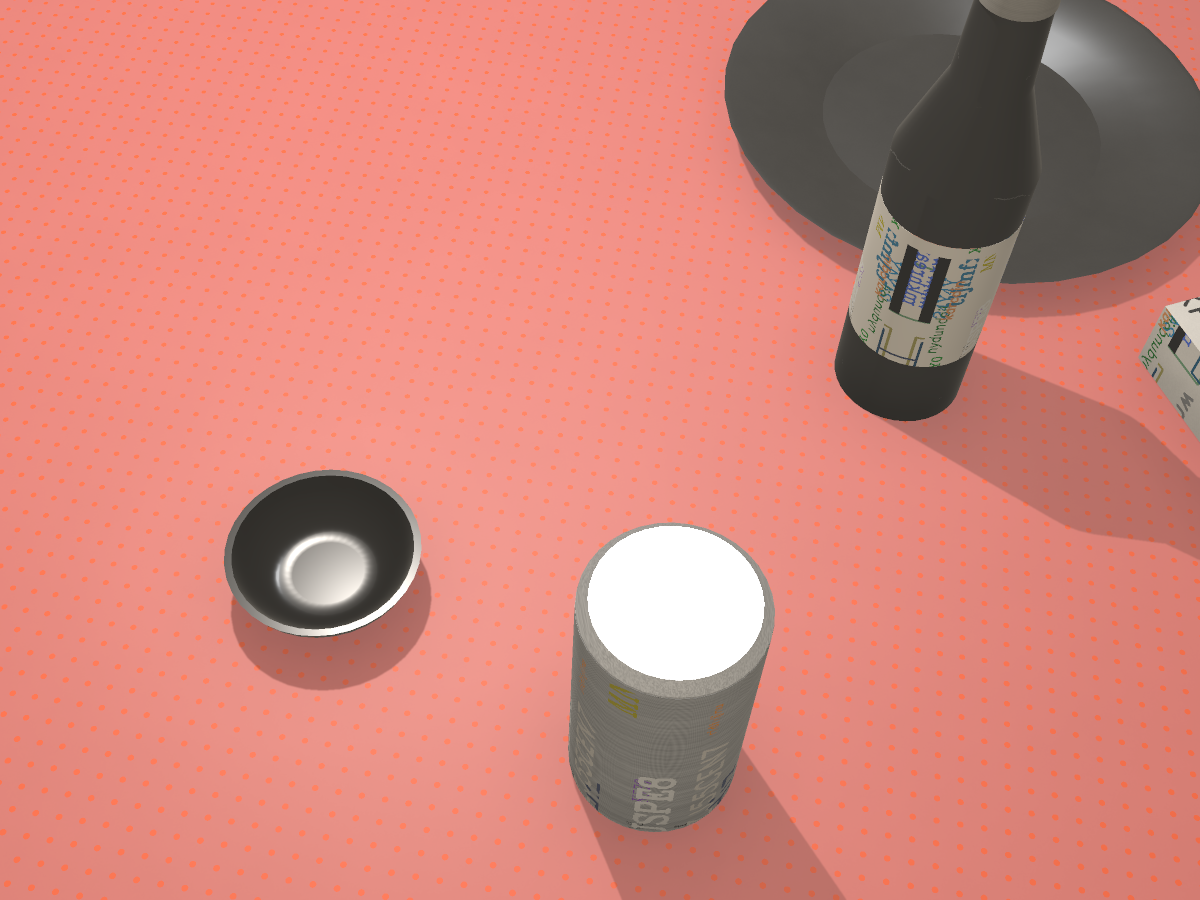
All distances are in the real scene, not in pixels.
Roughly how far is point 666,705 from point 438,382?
0.26 m

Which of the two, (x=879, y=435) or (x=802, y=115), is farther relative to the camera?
(x=802, y=115)

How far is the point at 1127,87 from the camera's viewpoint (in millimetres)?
808

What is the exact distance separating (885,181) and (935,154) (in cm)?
3.6

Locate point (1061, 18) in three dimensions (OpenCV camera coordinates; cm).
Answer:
(26.4, -24.7, 83.8)

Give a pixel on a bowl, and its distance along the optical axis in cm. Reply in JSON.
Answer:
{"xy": [322, 553], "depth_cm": 62.2}

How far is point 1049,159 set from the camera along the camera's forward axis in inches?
30.77

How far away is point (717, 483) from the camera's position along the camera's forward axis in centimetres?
65.5

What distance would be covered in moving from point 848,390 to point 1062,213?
171 millimetres

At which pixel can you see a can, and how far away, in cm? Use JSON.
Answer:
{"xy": [665, 672], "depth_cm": 46.3}

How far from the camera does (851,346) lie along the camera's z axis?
0.67 m

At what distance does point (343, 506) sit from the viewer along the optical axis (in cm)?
62.9

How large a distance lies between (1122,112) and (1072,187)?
0.07 m

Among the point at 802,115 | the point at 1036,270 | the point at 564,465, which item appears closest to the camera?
the point at 564,465

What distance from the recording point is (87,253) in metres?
0.72

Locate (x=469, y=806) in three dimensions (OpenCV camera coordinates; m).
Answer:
(-0.050, 0.137, 0.562)

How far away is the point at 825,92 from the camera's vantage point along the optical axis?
806 millimetres

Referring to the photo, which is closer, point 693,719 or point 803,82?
point 693,719

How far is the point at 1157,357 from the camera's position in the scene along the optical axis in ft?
2.27
